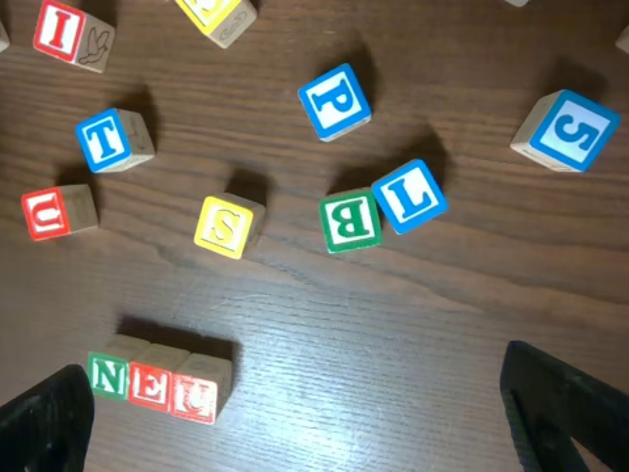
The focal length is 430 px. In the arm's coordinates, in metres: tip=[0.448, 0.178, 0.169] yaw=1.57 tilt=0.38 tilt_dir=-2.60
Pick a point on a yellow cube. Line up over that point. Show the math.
Yellow cube: at (232, 214)
Where the gripper would land: (340, 261)
Offset right in the image ≈ -0.059 m
Offset up in the image ≈ 0.030 m
Image right, in the arm's axes = (cos(yaw), sin(yaw)) = (cos(1.57), sin(1.57)) = (0.001, 1.000)
Image up, in the arm's axes = (-sin(yaw), cos(yaw)) = (-1.000, 0.001)
Move = offset right * image right + offset up * image up = -0.059 * (0.001, 1.000) + 0.030 * (-1.000, 0.001) = (-0.030, -0.059) m
Target = tip + move = (0.448, 0.178) + (-0.030, -0.059) = (0.418, 0.119) m
Length of the move = sqrt((-0.030)^2 + (-0.059)^2) = 0.066 m
Already lined up (within 0.02 m)? 0.066 >= 0.02, so no
